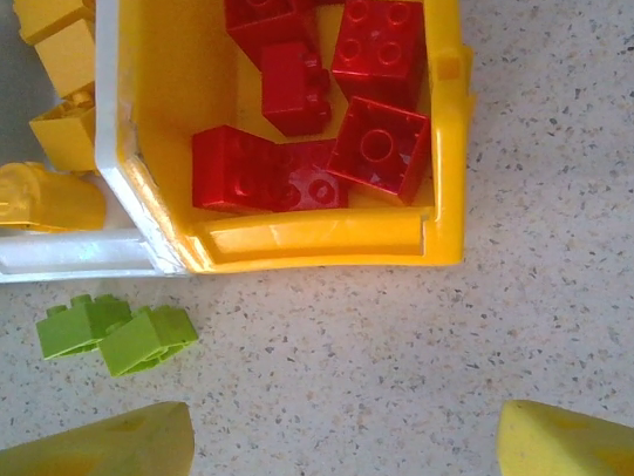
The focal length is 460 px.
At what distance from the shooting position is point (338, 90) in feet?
0.73

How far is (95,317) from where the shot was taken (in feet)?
0.75

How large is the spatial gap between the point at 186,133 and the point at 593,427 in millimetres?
174

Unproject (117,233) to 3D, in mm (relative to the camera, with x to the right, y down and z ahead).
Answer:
(-89, -2, 208)

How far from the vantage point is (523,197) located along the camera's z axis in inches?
7.87

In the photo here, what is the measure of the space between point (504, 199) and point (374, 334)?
0.280 feet

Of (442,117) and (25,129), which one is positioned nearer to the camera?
(442,117)

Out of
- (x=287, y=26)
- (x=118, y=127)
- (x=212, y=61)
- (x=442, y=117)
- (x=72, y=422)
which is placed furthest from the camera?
(x=72, y=422)

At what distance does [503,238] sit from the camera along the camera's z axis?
0.20 meters

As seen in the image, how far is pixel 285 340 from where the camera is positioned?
0.740 feet

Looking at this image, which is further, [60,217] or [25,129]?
[25,129]

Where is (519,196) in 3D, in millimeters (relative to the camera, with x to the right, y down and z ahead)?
(90, -18, 201)

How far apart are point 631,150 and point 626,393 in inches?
4.01

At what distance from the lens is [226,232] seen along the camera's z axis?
0.19 meters

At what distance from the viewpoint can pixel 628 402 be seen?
0.18 m

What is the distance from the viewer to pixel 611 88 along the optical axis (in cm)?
19.4

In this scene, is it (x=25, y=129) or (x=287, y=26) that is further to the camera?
(x=25, y=129)

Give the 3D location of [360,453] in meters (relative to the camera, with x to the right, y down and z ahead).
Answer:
(0.020, 0.100, 0.209)

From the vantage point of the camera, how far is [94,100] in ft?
0.81

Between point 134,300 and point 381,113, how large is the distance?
0.551 ft

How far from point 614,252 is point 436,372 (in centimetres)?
9.1

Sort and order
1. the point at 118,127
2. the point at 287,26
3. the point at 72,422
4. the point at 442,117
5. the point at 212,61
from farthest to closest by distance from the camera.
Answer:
1. the point at 72,422
2. the point at 212,61
3. the point at 287,26
4. the point at 118,127
5. the point at 442,117

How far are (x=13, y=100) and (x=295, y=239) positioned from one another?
0.18 m
